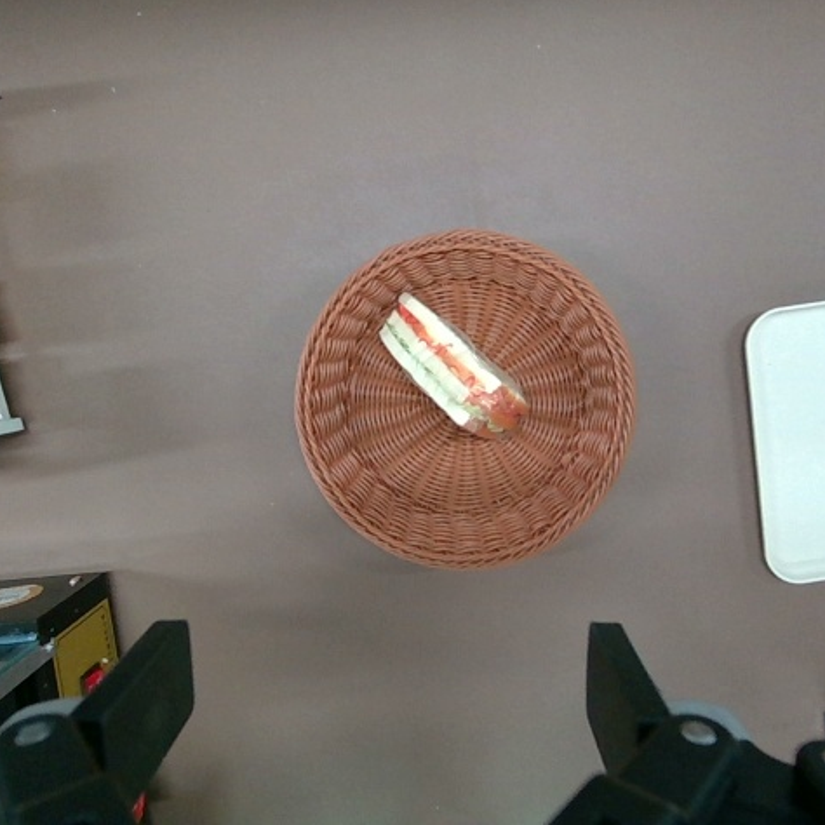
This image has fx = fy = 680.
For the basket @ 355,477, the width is 29 cm.
